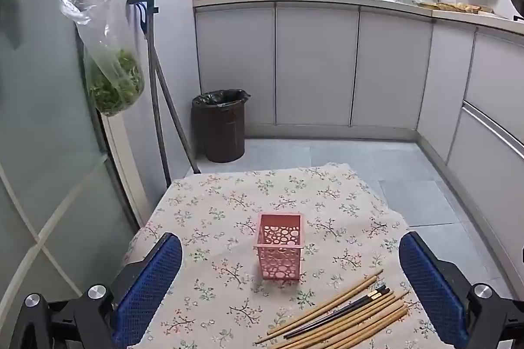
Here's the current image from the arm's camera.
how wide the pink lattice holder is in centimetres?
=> 7.2 centimetres
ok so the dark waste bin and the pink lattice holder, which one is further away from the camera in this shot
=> I think the dark waste bin.
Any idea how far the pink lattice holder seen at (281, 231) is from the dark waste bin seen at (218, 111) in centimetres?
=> My estimate is 81.8 centimetres.
